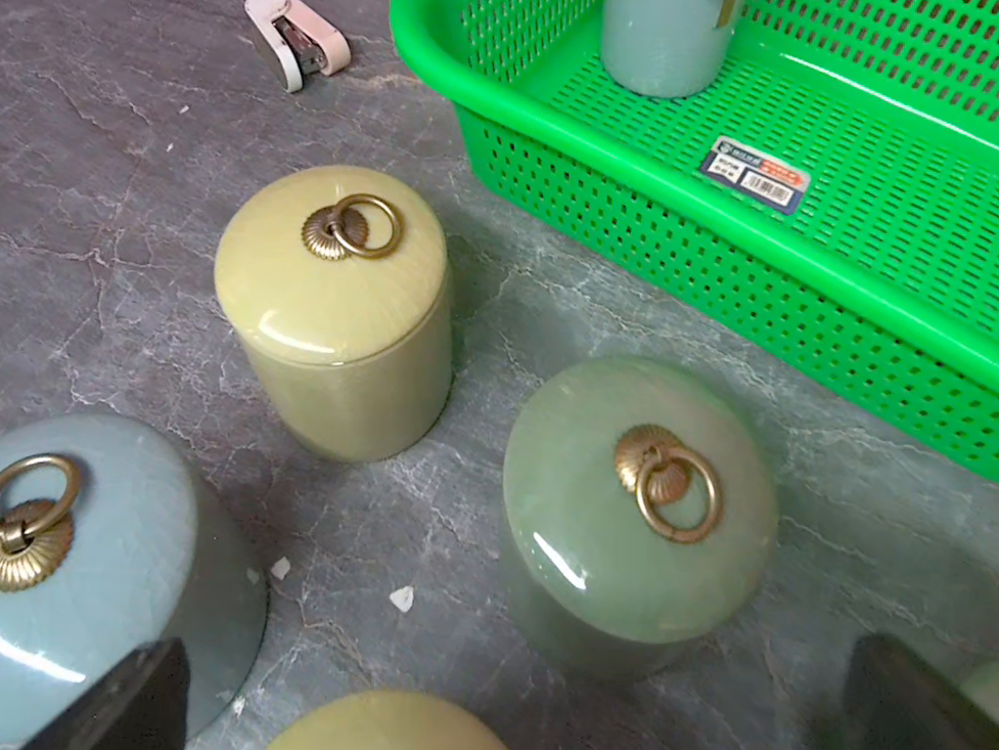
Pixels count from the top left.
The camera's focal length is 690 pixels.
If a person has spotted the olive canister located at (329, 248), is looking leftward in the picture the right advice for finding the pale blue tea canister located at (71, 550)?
yes
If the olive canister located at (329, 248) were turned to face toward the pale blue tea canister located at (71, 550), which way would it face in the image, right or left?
left
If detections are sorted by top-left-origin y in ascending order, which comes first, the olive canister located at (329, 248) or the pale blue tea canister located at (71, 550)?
the olive canister
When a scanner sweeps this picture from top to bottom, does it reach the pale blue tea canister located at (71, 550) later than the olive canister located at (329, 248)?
yes
